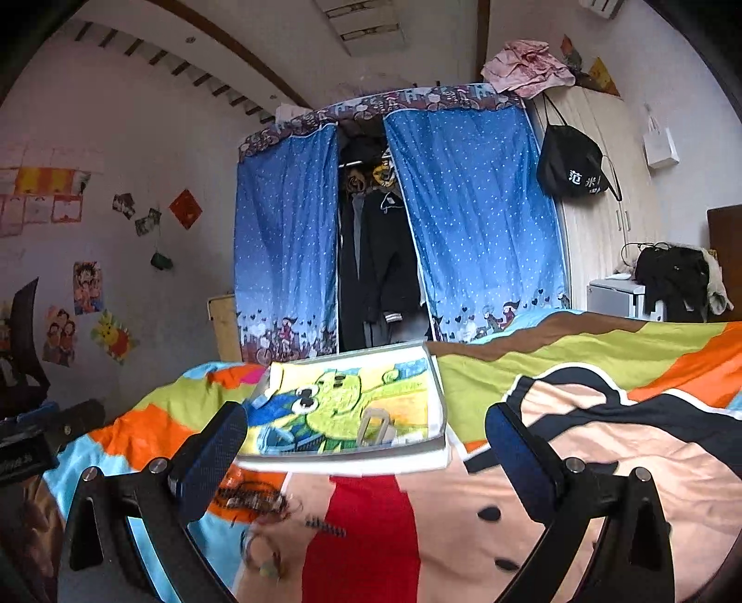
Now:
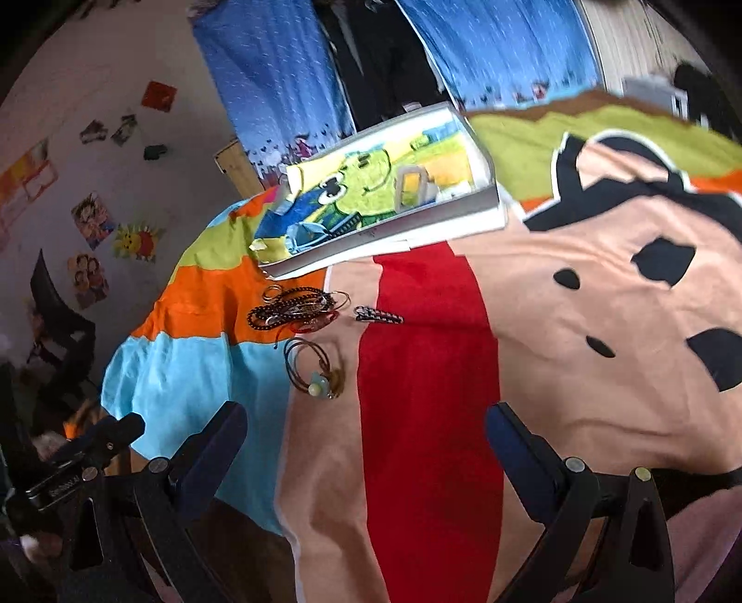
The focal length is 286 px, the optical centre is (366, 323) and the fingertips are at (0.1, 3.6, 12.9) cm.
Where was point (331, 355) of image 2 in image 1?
[282, 549]
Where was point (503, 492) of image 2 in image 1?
out of view
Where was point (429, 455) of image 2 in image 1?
out of view
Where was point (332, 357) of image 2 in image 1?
[283, 551]
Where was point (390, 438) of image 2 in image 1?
out of view
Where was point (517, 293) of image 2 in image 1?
[445, 524]
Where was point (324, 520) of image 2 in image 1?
out of view
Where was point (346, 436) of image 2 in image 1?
out of view
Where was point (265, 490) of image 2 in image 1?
out of view
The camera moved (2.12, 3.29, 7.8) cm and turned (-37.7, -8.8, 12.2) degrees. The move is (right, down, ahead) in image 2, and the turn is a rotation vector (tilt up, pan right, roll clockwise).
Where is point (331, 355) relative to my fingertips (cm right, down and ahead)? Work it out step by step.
Same point in image 1: (282, 549)
Lens distortion: too large to triangulate
Depth by eye ≈ 26.6 cm
Right of the camera = (x − centre x) × depth ÷ focal length = (331 − 366) × 26.6 ÷ 286 = -3.3 cm
Down from the camera = (y − centre y) × depth ÷ focal length = (355 − 323) × 26.6 ÷ 286 = 3.0 cm
Offset = (right, down, depth) − fingertips = (-3.3, 3.0, 26.6) − (0.1, 3.6, 12.9) = (-3.4, -0.6, 13.7) cm
If I closed now, would that point be between the fingertips? no
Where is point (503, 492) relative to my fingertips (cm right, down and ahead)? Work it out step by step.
Same point in image 1: out of view, so can't triangulate
Depth by eye ≈ 14.0 cm
Right of the camera ≈ 8.6 cm
Down from the camera ≈ 10.6 cm
Offset = (right, down, depth) − fingertips = (8.6, 10.6, 14.0) − (0.1, 3.6, 12.9) = (8.5, 7.0, 1.1) cm
If I closed now, would that point be between the fingertips? no
